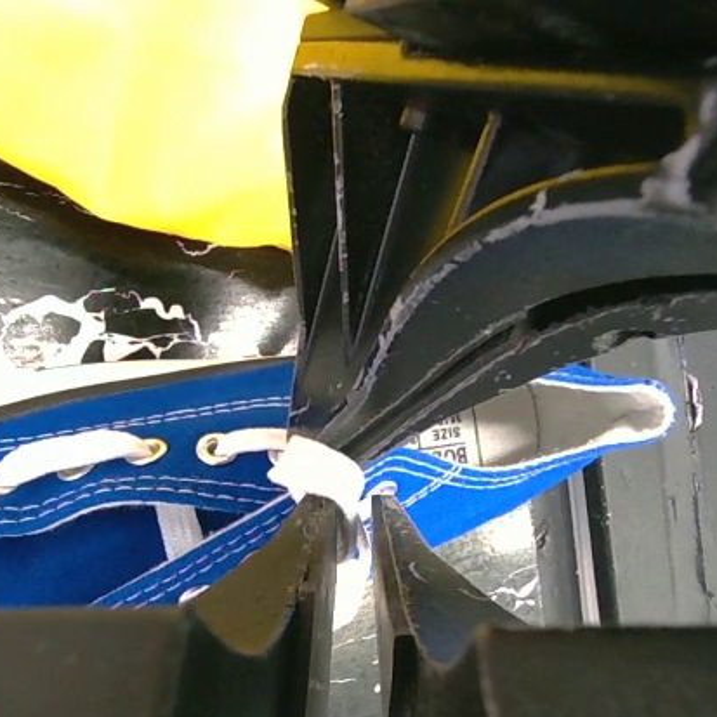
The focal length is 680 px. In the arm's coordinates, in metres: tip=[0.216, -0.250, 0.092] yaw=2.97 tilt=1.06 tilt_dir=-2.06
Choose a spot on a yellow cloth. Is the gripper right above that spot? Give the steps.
Yellow cloth: pixel (143, 105)
Going straight down, the gripper lands at: (358, 510)
Offset right in the picture ≈ -0.042 m
Offset up in the picture ≈ 0.109 m
Picture right, in the arm's axes = (cos(yaw), sin(yaw)) = (cos(2.97), sin(2.97)) = (-0.985, 0.171)
Picture up, in the arm's axes = (-sin(yaw), cos(yaw)) = (-0.171, -0.985)
Move = offset right * picture right + offset up * picture up = -0.042 * (-0.985, 0.171) + 0.109 * (-0.171, -0.985) = (0.023, -0.115) m
New position = tip + move = (0.216, -0.250) + (0.023, -0.115) = (0.239, -0.365) m
Distance to move = sqrt(0.023^2 + (-0.115)^2) = 0.117 m
Lined up (within 0.02 m)? 0.117 >= 0.02, so no
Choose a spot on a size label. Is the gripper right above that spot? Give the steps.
Size label: pixel (452, 441)
Going straight down, the gripper lands at: (358, 510)
Offset right in the picture ≈ 0.071 m
Offset up in the picture ≈ 0.022 m
Picture right, in the arm's axes = (cos(yaw), sin(yaw)) = (cos(2.97), sin(2.97)) = (-0.985, 0.171)
Picture up, in the arm's axes = (-sin(yaw), cos(yaw)) = (-0.171, -0.985)
Move = offset right * picture right + offset up * picture up = 0.071 * (-0.985, 0.171) + 0.022 * (-0.171, -0.985) = (-0.074, -0.010) m
New position = tip + move = (0.216, -0.250) + (-0.074, -0.010) = (0.142, -0.260) m
Distance to move = sqrt((-0.074)^2 + (-0.010)^2) = 0.075 m
Lined up (within 0.02 m)? 0.075 >= 0.02, so no
